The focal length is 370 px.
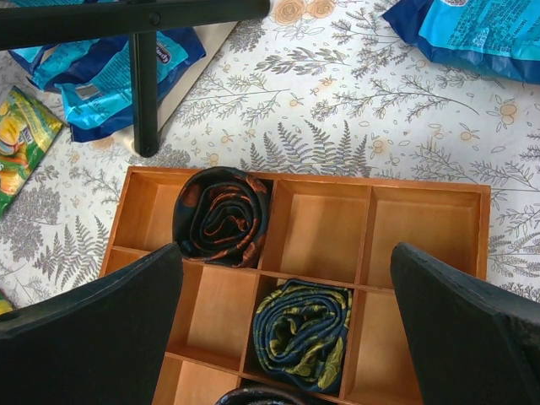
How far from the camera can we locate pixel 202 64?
44.4cm

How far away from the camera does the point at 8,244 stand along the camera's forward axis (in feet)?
1.660

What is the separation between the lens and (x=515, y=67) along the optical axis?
286 mm

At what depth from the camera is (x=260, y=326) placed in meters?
0.290

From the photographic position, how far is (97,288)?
0.097 m

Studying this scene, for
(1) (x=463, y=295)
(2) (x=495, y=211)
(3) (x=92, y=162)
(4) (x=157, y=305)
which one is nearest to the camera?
(1) (x=463, y=295)

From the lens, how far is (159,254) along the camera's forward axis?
12.9cm

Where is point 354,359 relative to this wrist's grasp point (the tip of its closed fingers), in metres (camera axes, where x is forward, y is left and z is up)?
(0.136, -0.061, -0.105)

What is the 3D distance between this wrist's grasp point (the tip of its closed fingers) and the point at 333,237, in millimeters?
197

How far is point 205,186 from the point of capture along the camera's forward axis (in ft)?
1.130

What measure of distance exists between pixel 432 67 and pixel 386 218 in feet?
0.521

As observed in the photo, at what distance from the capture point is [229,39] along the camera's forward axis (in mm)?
458

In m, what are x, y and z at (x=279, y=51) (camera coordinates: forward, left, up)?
(0.424, -0.012, 0.175)

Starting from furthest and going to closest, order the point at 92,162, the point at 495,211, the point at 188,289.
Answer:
1. the point at 92,162
2. the point at 188,289
3. the point at 495,211

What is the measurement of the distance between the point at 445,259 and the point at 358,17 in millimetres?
275

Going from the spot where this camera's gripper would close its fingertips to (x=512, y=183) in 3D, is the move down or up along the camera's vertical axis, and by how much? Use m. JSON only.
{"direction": "up", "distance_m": 0.036}

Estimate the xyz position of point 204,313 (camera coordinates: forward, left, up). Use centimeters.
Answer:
(36.6, 6.5, -11.1)

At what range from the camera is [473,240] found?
283mm

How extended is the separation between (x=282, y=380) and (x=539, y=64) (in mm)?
314

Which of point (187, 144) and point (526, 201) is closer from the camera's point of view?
point (526, 201)

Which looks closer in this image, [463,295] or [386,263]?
[463,295]

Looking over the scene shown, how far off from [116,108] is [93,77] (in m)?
0.062

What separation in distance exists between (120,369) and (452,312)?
8.8cm

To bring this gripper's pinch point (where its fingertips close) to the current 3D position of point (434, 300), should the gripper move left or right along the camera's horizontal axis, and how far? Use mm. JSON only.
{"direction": "right", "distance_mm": 41}

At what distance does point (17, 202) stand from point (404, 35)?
0.537m

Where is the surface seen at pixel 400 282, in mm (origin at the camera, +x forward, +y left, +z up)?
(135, -49, -30)

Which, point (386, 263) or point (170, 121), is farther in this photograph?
point (170, 121)
